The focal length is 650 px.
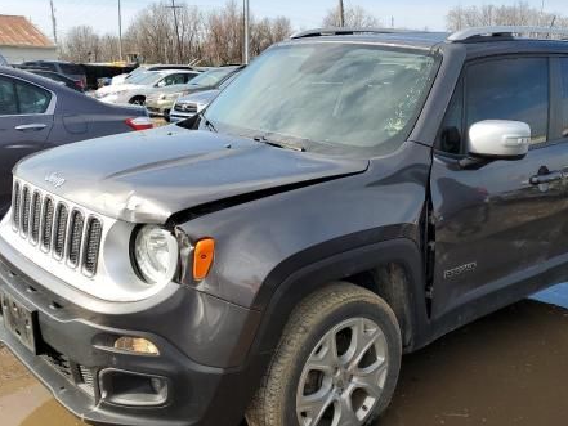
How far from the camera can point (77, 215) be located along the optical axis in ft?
8.81

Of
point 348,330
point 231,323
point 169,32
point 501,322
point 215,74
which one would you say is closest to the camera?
point 231,323

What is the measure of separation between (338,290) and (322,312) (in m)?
0.16

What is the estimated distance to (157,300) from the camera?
2355mm

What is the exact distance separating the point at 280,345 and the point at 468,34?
2004mm

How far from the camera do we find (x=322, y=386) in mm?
2790

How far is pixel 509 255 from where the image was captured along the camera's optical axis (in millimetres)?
3581

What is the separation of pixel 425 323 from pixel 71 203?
5.69 feet

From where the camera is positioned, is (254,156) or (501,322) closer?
(254,156)

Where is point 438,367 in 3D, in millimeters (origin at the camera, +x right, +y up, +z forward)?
(930, -930, 3830)

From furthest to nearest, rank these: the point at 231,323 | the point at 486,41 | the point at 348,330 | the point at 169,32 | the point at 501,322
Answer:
the point at 169,32
the point at 501,322
the point at 486,41
the point at 348,330
the point at 231,323

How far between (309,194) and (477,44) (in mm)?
1504

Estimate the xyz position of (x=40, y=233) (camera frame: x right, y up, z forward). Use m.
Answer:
(-1.07, -0.09, 2.94)

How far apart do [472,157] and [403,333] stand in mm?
954

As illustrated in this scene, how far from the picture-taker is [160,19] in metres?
76.9

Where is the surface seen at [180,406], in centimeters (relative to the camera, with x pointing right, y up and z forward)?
(-38, -72, 242)

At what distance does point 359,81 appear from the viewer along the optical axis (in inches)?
137

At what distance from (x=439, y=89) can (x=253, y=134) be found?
1.00 m

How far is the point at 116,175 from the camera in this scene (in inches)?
106

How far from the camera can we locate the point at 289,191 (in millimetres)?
2639

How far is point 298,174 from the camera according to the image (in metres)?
2.75

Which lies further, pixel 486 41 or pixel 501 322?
pixel 501 322

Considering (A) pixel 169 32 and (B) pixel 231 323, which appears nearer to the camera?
(B) pixel 231 323
